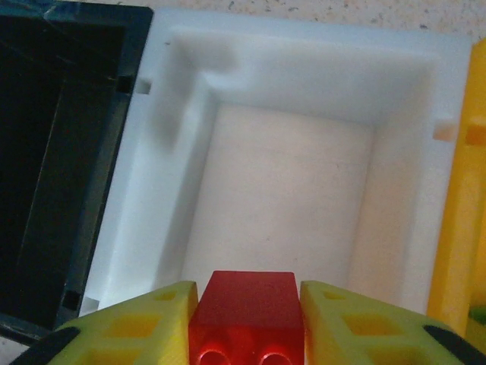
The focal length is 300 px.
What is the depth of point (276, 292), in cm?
9.1
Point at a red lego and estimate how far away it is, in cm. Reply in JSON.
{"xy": [247, 322], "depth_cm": 7.5}
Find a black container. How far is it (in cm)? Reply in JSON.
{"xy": [70, 55], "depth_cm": 16.7}
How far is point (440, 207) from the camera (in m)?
0.10
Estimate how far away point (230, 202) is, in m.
0.19
